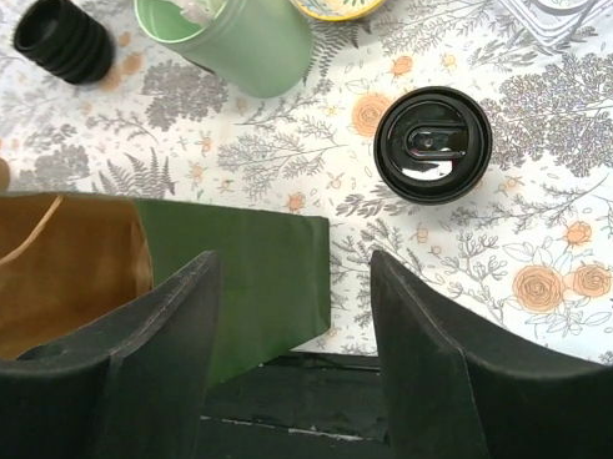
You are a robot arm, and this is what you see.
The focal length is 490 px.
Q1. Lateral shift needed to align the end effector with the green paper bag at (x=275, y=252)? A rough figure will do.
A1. left: 2 centimeters

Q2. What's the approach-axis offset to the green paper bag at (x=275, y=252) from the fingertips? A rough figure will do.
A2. 14 centimeters

